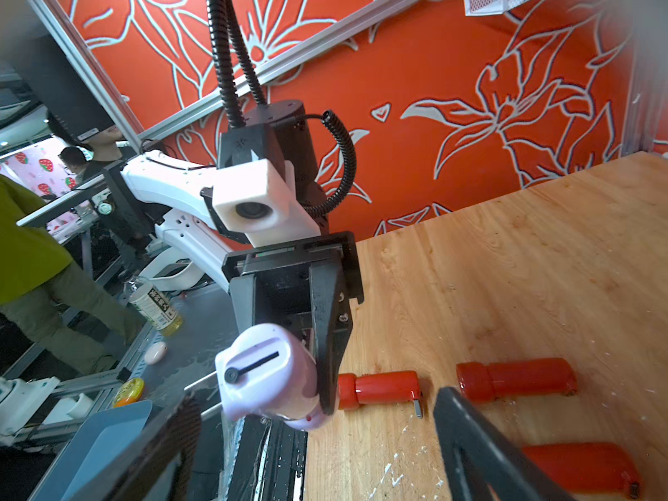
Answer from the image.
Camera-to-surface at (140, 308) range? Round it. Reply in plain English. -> Depth: 69cm.
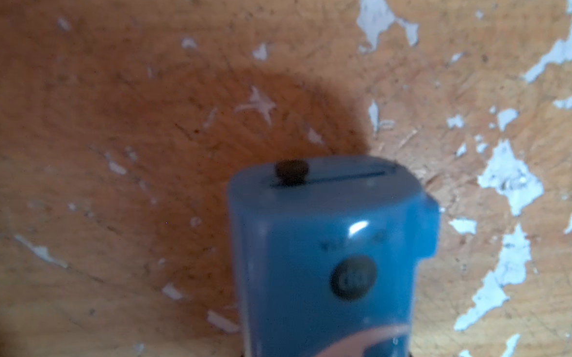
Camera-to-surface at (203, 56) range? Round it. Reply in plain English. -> Depth: 7cm.
